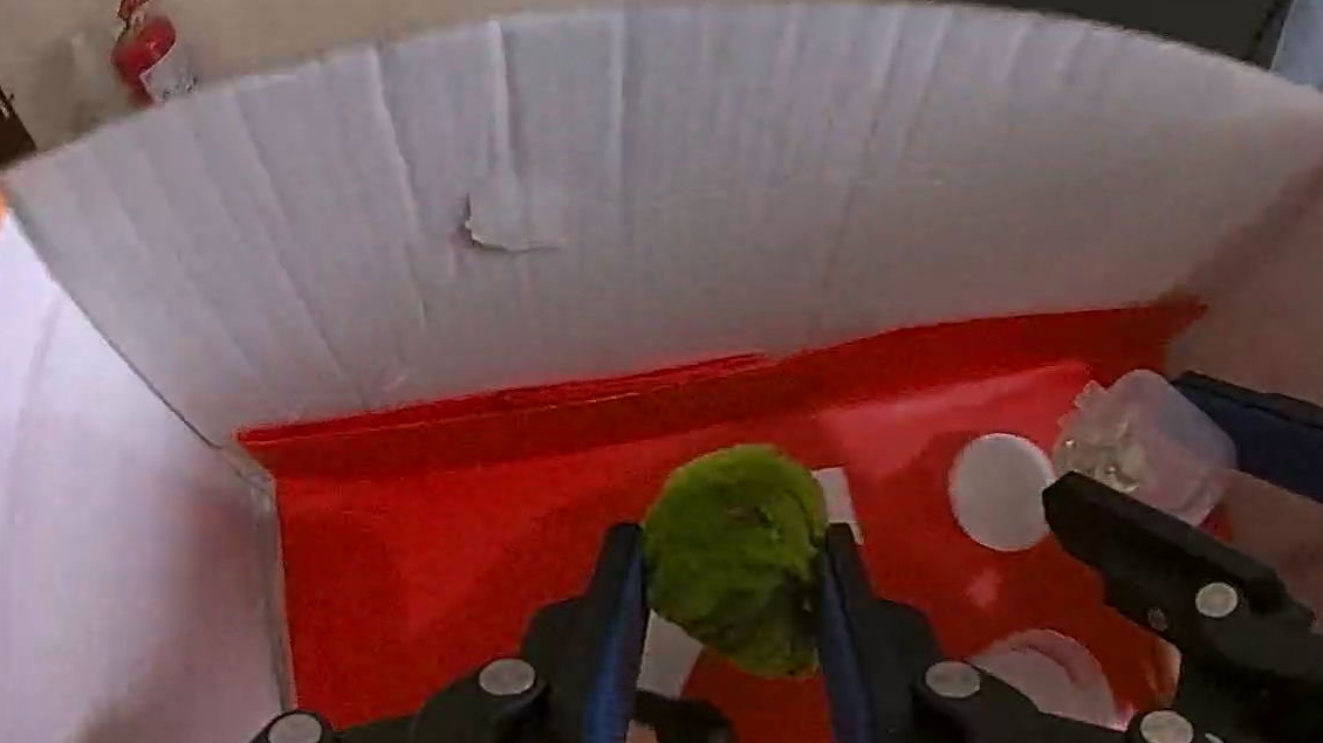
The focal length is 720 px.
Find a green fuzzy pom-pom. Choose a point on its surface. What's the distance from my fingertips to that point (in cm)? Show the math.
Where the fingertips would meet: at (727, 545), depth ≈ 13.1 cm
Green fuzzy pom-pom: at (737, 524), depth ≈ 10.7 cm
Ahead = object depth − fingertip depth = 10.7 − 13.1 = -2.4 cm
Right of the fingertips ≈ 0.1 cm
Down from the fingertips ≈ -1.0 cm
Total distance = √(ahead² + right² + down²) = √((-2.4)² + 0.1² + (-1.0)²) = 2.6 cm
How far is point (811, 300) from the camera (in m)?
0.141
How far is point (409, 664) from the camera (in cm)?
13.5
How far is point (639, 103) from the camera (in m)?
0.091
